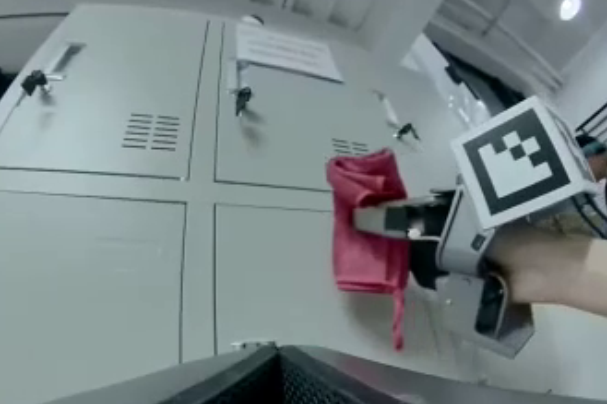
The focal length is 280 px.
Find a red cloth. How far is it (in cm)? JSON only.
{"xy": [368, 262], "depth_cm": 25.2}
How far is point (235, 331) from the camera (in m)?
0.246
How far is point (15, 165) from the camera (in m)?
0.258
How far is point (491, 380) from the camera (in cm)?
28.4
